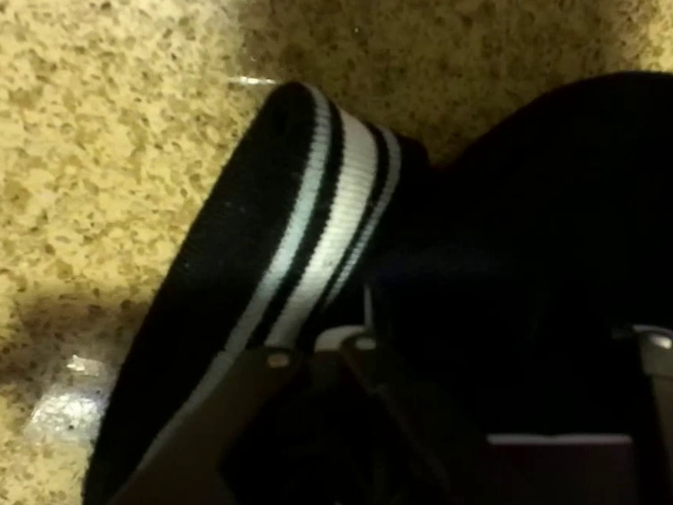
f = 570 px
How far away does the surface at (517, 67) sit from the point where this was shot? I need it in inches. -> roughly 8.0 in
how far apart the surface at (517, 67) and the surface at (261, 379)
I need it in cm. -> roughly 15.3 cm
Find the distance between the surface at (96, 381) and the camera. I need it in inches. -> roughly 7.9 in
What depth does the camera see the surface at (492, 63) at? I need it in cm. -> roughly 20.2 cm
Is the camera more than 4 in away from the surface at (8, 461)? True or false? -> true
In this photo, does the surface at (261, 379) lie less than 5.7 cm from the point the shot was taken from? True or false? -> false
